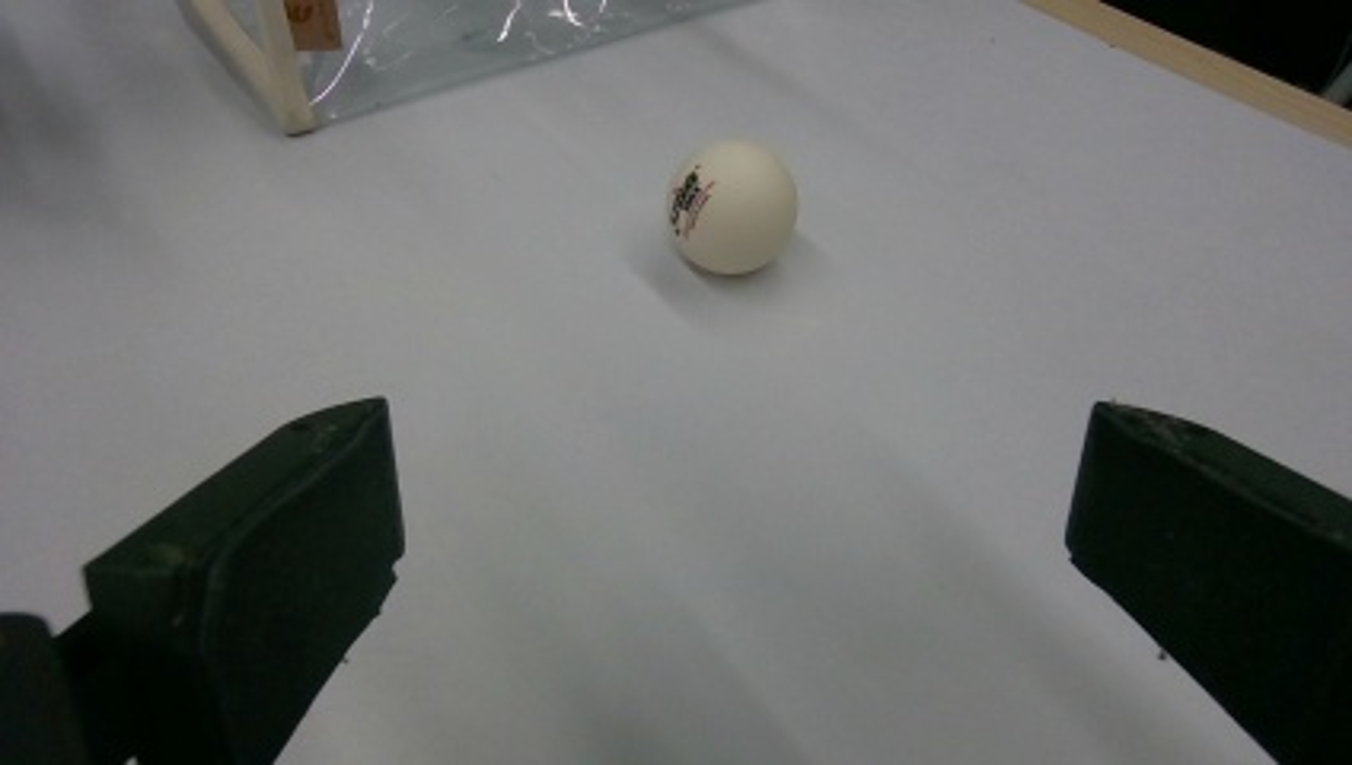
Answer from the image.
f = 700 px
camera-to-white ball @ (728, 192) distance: 193mm
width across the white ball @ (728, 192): 37mm
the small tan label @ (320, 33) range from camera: 248mm
